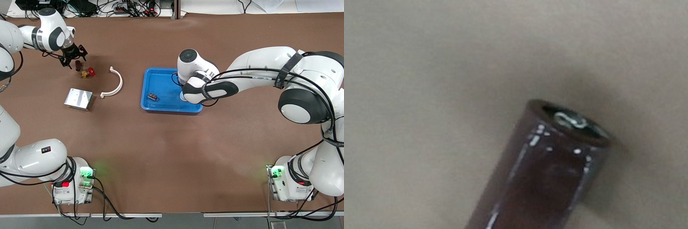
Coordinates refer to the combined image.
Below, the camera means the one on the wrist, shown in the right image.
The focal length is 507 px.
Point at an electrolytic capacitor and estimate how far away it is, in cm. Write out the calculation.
Location: (534, 199)
Edges: (488, 181), (566, 223)
Size in pixels = sqrt((566 - 488)^2 + (223 - 181)^2) = 89 px
Real size ≈ 2.8 cm
Distance from the camera = focal length * real size / size in pixels = 507 * 2.8 / 89 = 16.0 cm
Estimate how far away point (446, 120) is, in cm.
18.4
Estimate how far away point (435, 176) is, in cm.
18.8
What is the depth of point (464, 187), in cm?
18.7
